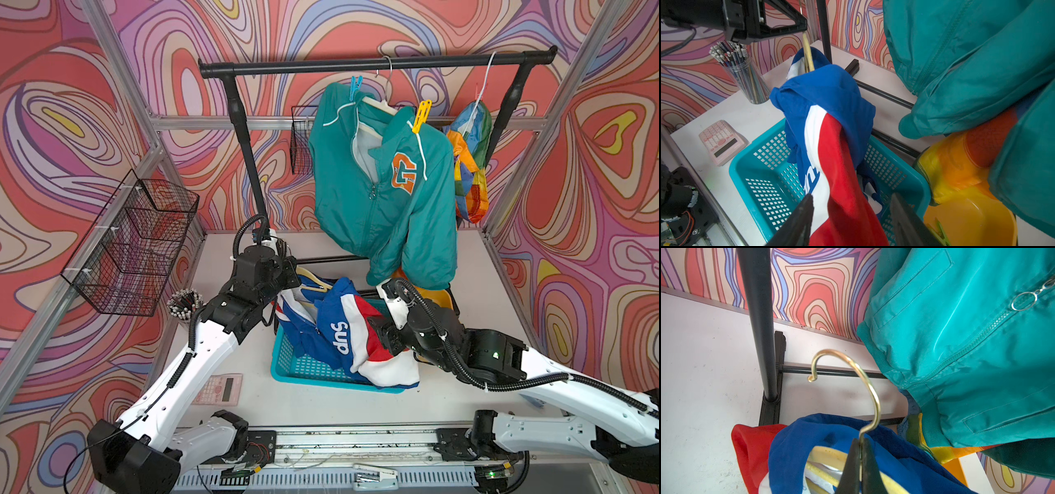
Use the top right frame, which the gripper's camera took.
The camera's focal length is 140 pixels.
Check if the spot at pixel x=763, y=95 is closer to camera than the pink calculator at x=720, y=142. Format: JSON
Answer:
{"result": false}
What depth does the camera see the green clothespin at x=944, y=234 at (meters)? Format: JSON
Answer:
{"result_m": 0.307}
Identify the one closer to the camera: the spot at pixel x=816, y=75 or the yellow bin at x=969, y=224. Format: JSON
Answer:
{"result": "spot at pixel x=816, y=75"}
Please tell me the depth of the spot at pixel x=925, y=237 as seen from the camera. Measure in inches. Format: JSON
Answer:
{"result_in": 2.4}
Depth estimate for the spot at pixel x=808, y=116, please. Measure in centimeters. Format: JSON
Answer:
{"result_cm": 17.0}
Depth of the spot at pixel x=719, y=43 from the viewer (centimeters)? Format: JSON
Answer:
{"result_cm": 38.3}
